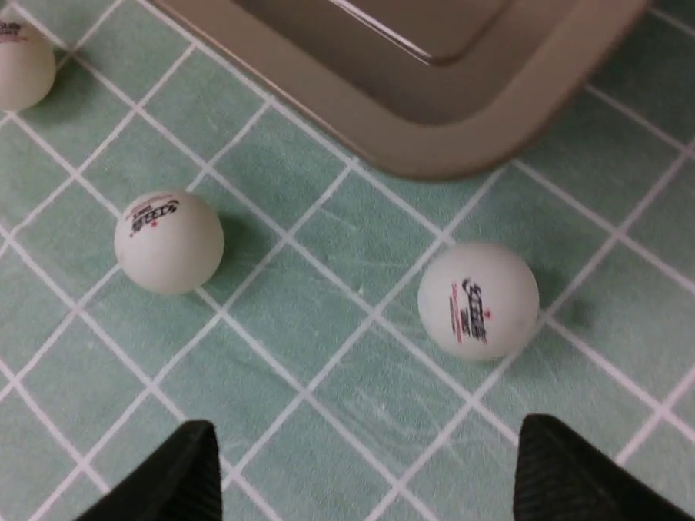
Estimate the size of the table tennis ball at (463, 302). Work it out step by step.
Real span ≈ 3.9 cm
Opposite edges: (417, 302), (538, 302)
Apparent span = 538 - 417 = 121 px
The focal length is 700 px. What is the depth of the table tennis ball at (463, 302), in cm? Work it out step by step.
Distance = focal length · real span / apparent span = 700 · 3.9 / 121 = 22.6 cm
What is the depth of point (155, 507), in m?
0.09
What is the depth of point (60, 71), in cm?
32.3
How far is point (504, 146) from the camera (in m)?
0.18
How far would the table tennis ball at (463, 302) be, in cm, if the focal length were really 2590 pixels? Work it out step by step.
Distance = focal length · real span / apparent span = 2590 · 3.9 / 121 = 83.5 cm
